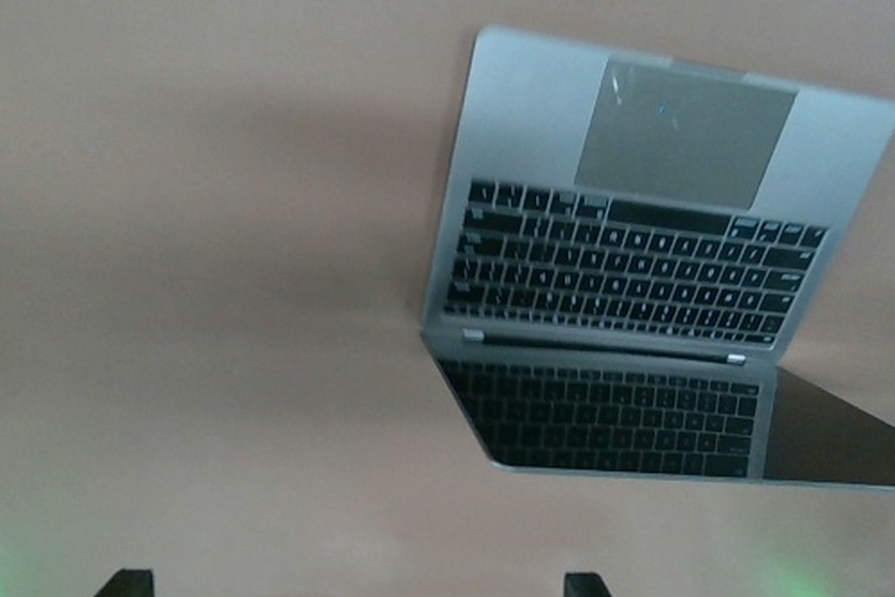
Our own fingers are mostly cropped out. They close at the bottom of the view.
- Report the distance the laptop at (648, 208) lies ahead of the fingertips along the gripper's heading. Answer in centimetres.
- 32.8 cm
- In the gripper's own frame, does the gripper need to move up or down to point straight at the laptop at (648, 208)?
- Up
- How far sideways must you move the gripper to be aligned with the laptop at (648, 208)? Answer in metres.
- Right: 0.178 m
